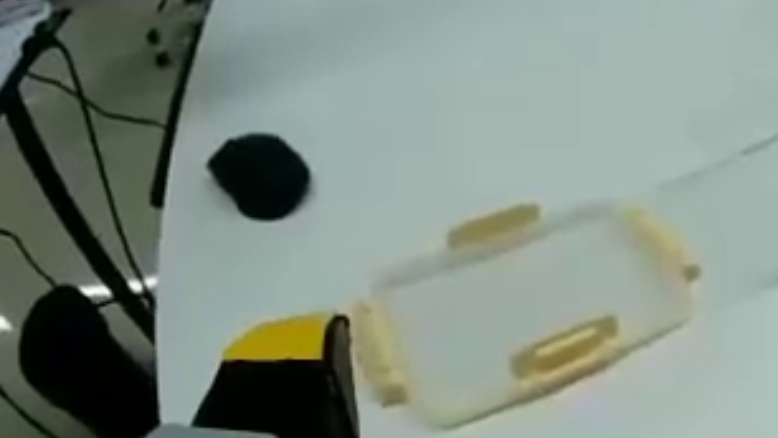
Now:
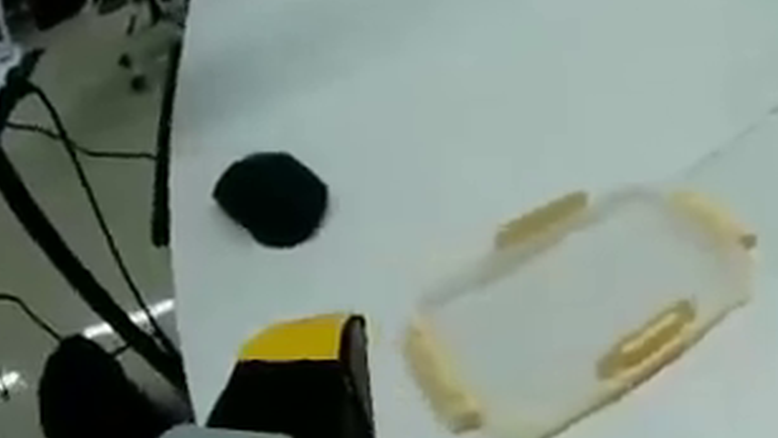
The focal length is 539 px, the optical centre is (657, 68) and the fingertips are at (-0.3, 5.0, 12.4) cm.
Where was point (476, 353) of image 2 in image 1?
[420, 336]
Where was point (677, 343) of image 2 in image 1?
[601, 355]
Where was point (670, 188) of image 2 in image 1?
[636, 205]
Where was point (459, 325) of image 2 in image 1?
[411, 308]
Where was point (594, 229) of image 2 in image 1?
[550, 239]
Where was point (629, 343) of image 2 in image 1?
[544, 348]
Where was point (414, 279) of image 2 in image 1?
[376, 263]
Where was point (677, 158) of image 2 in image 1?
[654, 174]
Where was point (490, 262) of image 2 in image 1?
[446, 257]
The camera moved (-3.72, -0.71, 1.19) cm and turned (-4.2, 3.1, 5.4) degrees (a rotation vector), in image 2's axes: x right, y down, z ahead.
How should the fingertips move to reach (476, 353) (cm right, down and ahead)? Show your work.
Match in image 1: (420, 336)
Lens distortion: too large to triangulate
Depth by eye ~ 24.5 cm
Right of the camera ~ -9.6 cm
Down from the camera ~ 15.1 cm
Offset = (right, down, depth) - fingertips = (-9.6, 15.1, 24.5) - (-0.3, 5.0, 12.4) = (-9.3, 10.1, 12.1) cm
Between the fingers? no
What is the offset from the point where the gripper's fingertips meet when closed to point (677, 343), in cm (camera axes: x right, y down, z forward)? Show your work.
Match in image 1: (601, 355)
Lens distortion: noticeable, but triangulation still works here
With the camera's turn undone = (601, 355) rotated by (4.2, -3.1, -5.4) degrees = (599, 313)
Parallax in x = 599 - 677 = -78 px
Pixels from centre = 599 - 657 = -58 px
Depth = (focal length * move right - pixels from centre * move ahead) / parallax = (539 * (-3.72) - (-58) * 1.19) / (-78) = (-2005.08 - (-69.02)) / (-78) = -1936.06 / (-78) = 24.8 cm
Right of the camera ~ 1.0 cm
Down from the camera ~ 13.9 cm
Offset = (right, down, depth) - fingertips = (1.0, 13.9, 24.8) - (-0.3, 5.0, 12.4) = (1.3, 8.9, 12.4) cm
Between the fingers? no
